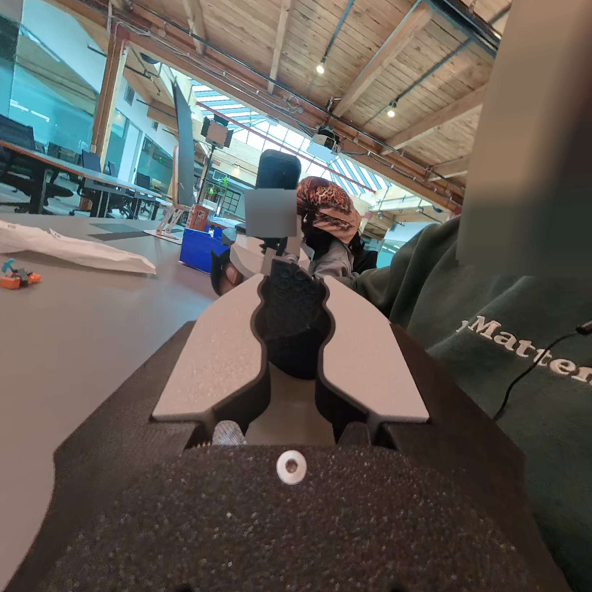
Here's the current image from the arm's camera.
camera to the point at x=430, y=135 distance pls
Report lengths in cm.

Around 417.9 cm.

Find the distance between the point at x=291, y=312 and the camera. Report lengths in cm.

Around 13.7 cm.

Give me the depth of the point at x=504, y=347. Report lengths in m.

Around 0.196 m.

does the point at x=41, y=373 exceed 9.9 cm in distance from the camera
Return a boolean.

True

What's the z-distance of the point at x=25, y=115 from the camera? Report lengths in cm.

Around 423.3 cm.

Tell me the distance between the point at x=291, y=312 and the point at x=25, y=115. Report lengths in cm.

Around 689.5 cm.

